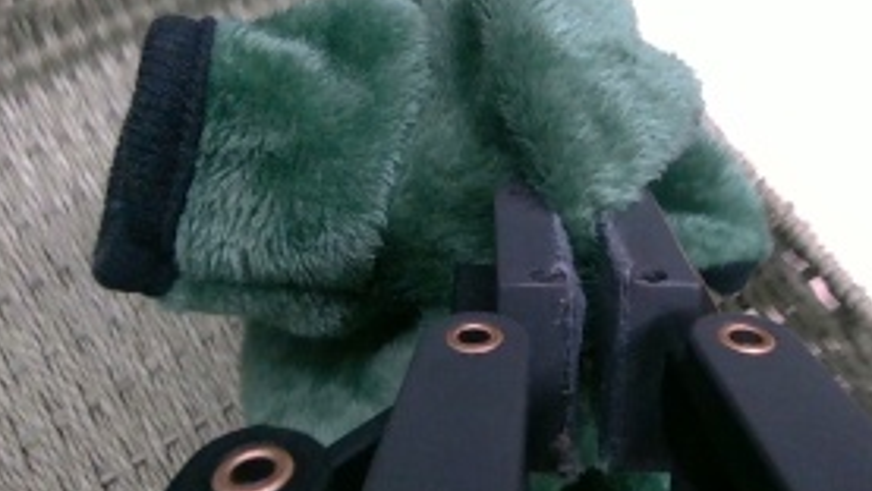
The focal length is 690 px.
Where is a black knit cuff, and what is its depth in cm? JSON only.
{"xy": [165, 114], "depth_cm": 10.3}
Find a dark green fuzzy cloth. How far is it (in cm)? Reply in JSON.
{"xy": [338, 118], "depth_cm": 11.0}
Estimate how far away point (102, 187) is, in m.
0.266
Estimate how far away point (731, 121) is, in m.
0.328
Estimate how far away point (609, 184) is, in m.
0.096
